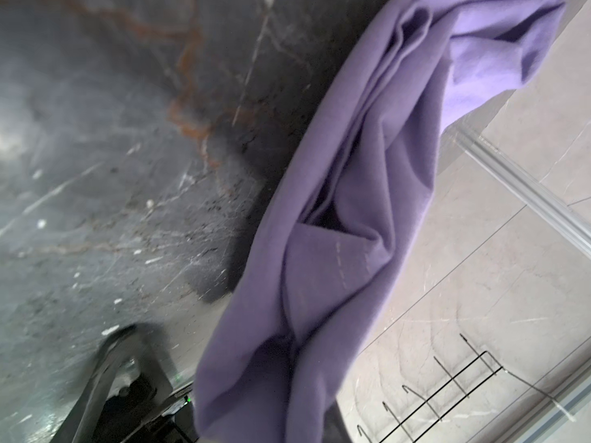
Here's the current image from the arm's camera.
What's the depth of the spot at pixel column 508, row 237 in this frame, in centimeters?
That's 65.3 cm.
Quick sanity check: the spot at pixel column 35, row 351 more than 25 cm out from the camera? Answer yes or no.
No.
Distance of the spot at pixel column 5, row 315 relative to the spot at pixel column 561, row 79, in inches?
Roughly 26.2 in in a straight line.
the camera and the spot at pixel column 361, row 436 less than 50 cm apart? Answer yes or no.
No.
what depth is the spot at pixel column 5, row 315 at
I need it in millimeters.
84 mm.
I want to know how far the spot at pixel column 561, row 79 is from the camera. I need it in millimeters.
Roughly 430 mm from the viewpoint.
